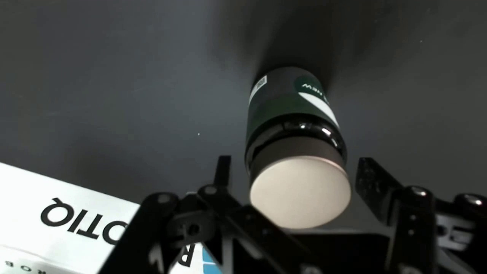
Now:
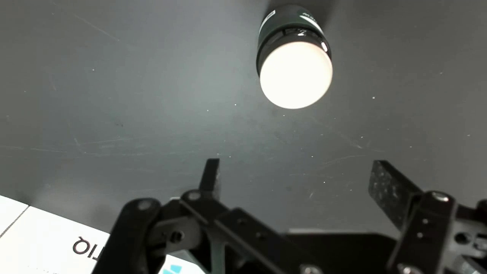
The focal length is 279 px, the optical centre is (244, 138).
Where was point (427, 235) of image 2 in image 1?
on the gripper
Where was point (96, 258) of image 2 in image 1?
[84, 235]
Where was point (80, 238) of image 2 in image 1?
[55, 201]
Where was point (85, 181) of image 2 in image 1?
[44, 80]
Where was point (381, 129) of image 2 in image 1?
out of view
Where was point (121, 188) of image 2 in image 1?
[111, 88]
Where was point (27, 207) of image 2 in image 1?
out of view
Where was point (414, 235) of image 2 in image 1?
on the gripper
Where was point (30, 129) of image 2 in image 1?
out of view
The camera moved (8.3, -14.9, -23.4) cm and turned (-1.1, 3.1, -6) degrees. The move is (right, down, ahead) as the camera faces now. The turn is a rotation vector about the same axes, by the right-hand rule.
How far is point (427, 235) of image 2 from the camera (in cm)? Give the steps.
In image 1: it moves with the camera, so can't triangulate
Estimated depth ≈ 8.6 cm
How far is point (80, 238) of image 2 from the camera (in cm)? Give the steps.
In image 1: (55, 201)
Lens distortion: small
With the camera's turn undone = (55, 201) rotated by (1.1, -3.1, 6) degrees = (27, 176)
Shift in y = 176 - 238 = -62 px
Pixels from centre = 176 - 138 = 38 px
Depth = (focal length * move down - pixels from centre * move ahead) / shift = (279 * (-14.9) - 38 * (-23.4)) / (-62) = (-4157.1 - (-889.2)) / (-62) = -3267.9 / (-62) = 52.7 cm
